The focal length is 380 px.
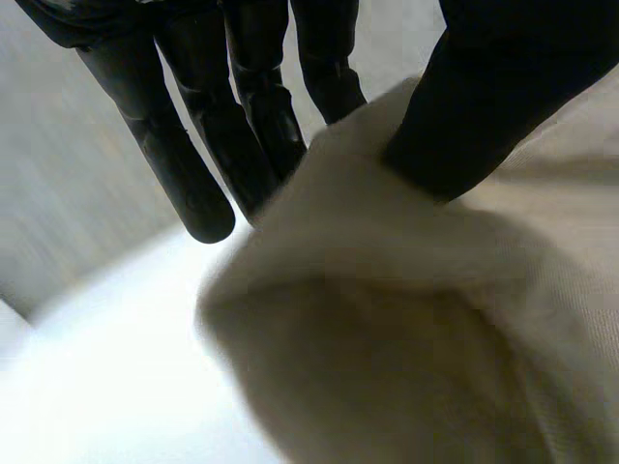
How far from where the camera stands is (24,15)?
443 mm

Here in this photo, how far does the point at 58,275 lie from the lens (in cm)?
55.6

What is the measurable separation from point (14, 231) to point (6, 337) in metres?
0.143

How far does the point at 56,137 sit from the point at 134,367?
1.112ft

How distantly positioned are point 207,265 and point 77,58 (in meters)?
0.310

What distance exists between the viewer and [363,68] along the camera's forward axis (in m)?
0.578

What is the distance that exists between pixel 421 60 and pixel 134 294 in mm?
543

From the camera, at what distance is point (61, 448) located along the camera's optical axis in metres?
0.301

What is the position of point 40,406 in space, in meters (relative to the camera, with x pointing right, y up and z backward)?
(-0.257, -0.163, -0.358)

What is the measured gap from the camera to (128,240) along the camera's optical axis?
568 millimetres

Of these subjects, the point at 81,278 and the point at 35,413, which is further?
the point at 81,278

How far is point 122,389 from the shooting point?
1.074ft

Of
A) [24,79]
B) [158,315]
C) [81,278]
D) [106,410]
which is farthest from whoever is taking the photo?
[81,278]

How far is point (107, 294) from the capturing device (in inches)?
19.49

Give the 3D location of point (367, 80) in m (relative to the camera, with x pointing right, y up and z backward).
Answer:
(0.088, 0.240, -0.587)

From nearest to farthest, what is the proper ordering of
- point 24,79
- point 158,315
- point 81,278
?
point 158,315 < point 24,79 < point 81,278

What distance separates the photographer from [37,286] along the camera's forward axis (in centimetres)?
55.3

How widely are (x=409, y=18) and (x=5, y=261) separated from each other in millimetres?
686

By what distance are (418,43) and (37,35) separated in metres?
0.518

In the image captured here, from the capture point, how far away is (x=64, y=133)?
0.496 meters

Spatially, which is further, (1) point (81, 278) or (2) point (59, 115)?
(1) point (81, 278)

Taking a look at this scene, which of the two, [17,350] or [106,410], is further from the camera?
[17,350]

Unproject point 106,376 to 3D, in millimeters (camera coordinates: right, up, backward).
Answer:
(-190, -132, -351)
